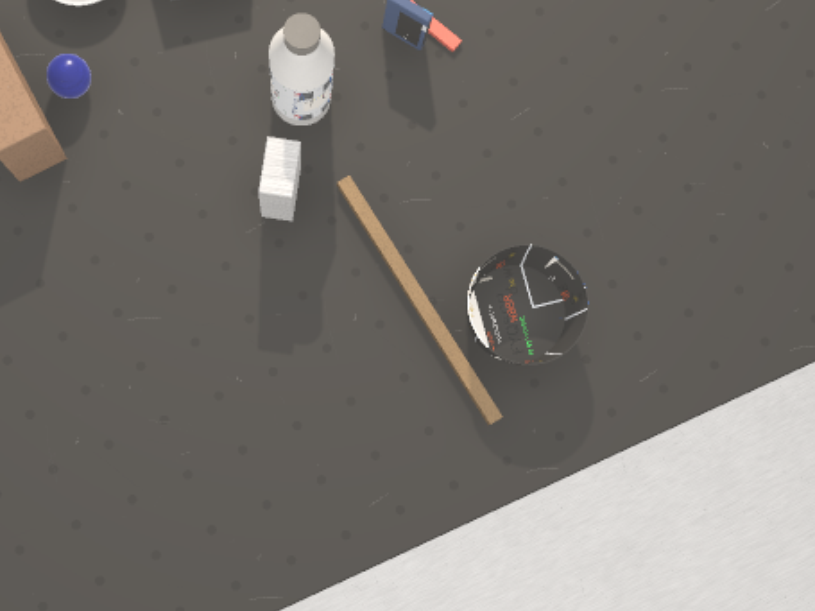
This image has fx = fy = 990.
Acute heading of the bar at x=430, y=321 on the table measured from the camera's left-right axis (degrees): 58°
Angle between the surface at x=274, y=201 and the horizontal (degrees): 88°
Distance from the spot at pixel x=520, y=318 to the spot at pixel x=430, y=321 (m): 0.084 meters
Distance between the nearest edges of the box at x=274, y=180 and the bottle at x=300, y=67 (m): 0.042 meters
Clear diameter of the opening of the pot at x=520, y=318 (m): 0.104 meters
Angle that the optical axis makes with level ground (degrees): 78°
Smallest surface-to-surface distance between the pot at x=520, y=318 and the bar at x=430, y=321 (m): 0.016 meters
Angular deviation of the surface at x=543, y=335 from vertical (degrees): 90°
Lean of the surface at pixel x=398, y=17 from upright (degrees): 1°
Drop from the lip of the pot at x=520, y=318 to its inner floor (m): 0.047 meters
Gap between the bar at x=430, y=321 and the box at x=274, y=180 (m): 0.036 meters
